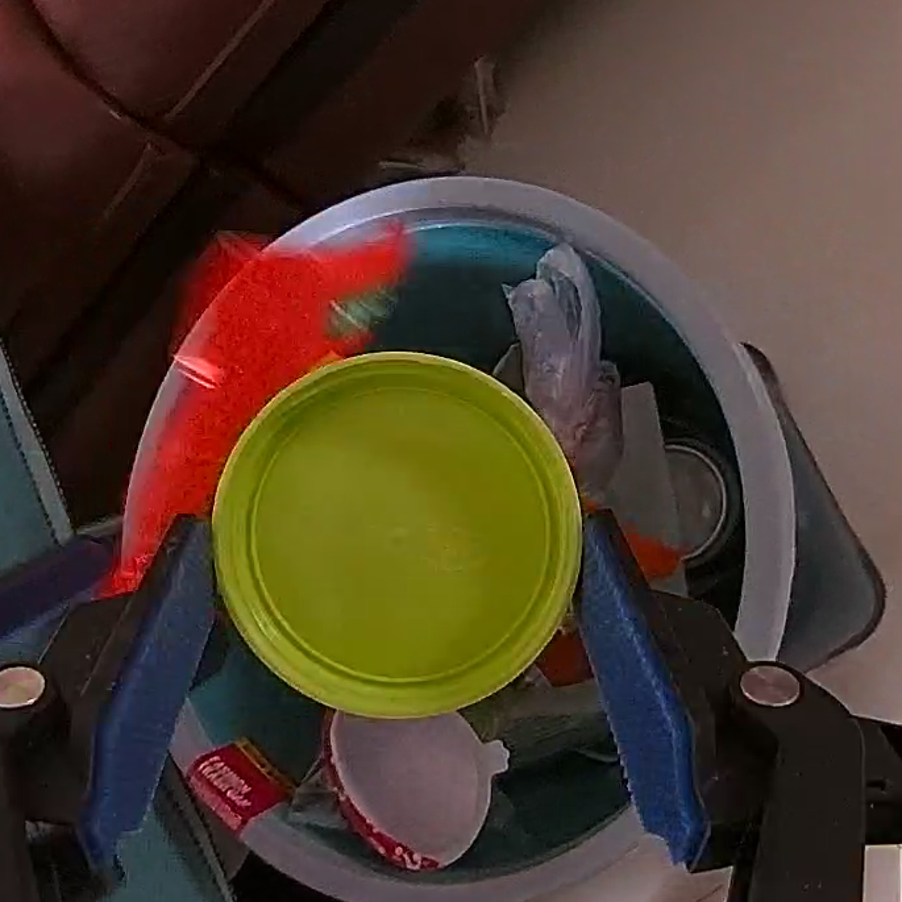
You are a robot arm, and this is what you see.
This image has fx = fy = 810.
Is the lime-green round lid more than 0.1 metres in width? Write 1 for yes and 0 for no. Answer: 0
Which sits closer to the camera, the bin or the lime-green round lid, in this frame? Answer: lime-green round lid
